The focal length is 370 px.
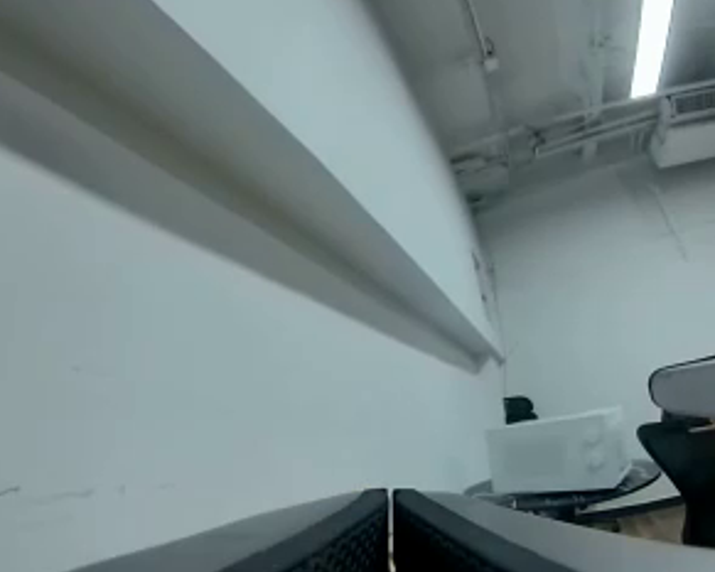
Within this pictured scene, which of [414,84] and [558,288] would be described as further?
[558,288]

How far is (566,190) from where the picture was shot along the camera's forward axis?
3176mm

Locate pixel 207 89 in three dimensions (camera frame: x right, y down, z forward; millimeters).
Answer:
(-217, -282, 487)

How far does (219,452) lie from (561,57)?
10.197ft

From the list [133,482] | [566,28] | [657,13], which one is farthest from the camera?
[566,28]

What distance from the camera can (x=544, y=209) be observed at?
323.0cm

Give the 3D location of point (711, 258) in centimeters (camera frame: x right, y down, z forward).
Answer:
(294.4, -26.9, 233.0)

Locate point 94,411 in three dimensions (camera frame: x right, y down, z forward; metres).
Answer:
(-0.290, 0.133, 0.352)

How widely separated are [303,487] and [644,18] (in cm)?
287.7

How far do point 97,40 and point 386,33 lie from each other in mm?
2101

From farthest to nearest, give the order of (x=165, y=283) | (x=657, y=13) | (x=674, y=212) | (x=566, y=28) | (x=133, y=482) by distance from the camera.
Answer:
(x=674, y=212), (x=566, y=28), (x=657, y=13), (x=165, y=283), (x=133, y=482)

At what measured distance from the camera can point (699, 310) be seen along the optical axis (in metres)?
2.282

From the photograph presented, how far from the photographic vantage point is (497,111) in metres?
2.658

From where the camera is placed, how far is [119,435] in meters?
0.367

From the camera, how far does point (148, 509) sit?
36.3 centimetres

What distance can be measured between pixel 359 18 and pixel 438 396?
1.665m

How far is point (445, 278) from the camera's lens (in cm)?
148.5

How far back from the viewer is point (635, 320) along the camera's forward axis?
8.320 feet

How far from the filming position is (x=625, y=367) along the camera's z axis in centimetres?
246.8

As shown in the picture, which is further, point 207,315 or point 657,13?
point 657,13

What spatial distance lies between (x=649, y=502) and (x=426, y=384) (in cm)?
211.3

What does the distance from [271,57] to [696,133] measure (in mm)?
3355

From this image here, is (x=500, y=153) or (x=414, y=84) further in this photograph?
(x=500, y=153)
